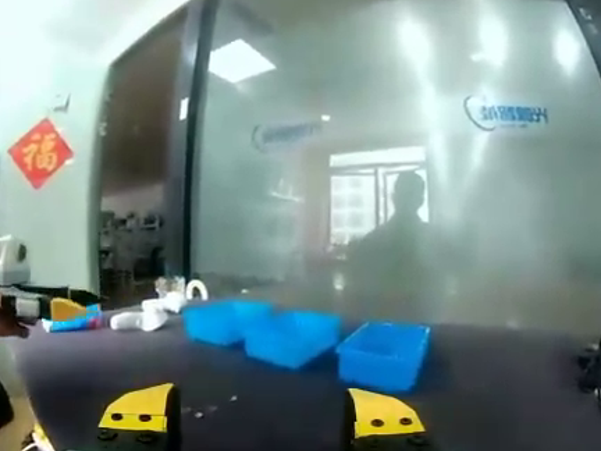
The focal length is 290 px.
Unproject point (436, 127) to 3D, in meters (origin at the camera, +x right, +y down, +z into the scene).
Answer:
(0.342, -0.249, 0.655)

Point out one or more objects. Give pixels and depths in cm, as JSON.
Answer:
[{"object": "dark table", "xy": [476, 398], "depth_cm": 28.2}, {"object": "red paper decoration", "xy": [41, 152], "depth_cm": 119.2}]

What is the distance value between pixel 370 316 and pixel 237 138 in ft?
2.31

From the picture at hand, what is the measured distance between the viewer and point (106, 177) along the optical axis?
150.9cm

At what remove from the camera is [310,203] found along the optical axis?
0.82 metres

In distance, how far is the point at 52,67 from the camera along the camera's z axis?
3.855ft

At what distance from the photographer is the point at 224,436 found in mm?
236

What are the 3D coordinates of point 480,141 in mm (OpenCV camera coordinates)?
(441, -211, 600)

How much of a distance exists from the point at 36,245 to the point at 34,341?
128.5 cm

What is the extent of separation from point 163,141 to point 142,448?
4.590 ft

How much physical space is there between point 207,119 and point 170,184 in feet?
0.96

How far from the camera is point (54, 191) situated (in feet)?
4.22

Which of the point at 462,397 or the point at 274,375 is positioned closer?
the point at 462,397

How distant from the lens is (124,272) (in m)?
1.42

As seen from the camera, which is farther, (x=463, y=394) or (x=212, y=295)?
(x=212, y=295)

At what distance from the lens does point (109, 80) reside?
1532 mm

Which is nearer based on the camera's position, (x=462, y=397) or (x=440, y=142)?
(x=462, y=397)

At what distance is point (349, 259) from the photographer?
765 millimetres
